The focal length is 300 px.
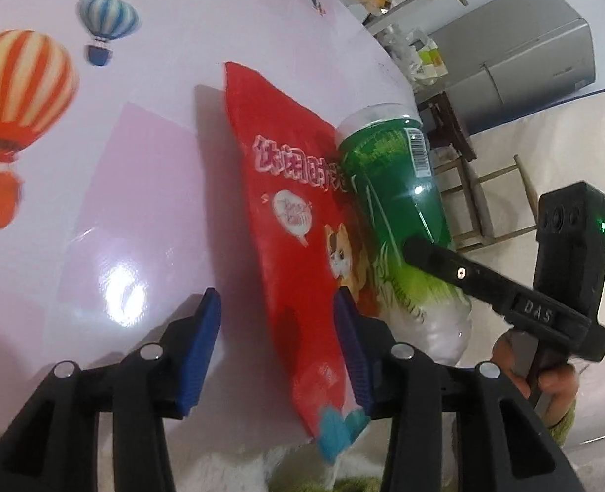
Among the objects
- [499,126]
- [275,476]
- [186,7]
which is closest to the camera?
[275,476]

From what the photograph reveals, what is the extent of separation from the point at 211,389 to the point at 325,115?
22.5 cm

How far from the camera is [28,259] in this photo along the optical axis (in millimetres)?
73

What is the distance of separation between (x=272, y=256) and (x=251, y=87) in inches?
3.74

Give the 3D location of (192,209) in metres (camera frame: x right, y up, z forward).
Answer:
(-0.050, 0.016, 0.132)

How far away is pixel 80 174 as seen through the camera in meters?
0.09

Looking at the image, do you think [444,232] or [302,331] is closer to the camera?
[302,331]

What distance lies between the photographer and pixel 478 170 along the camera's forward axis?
65.91 inches

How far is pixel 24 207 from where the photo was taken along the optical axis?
0.243ft

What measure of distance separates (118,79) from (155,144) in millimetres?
41

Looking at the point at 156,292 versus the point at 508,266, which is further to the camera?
the point at 508,266

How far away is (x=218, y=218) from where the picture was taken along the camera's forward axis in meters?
0.14

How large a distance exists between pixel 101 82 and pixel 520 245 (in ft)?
6.01

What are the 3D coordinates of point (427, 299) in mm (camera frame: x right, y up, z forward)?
(78, -34, 175)

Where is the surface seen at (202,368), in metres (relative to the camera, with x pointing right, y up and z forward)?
(-0.031, -0.040, 0.087)

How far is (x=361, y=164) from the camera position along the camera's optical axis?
0.20 meters

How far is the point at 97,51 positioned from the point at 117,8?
0.145ft

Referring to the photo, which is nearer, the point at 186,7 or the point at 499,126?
the point at 186,7

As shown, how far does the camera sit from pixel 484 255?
1.52 metres

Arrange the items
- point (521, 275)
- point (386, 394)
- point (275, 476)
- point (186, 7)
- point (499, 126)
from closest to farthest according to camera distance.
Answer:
point (386, 394) < point (275, 476) < point (186, 7) < point (521, 275) < point (499, 126)

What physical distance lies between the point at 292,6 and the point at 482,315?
167.8 cm

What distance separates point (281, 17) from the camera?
24.9cm

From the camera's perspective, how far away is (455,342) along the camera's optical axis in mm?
172
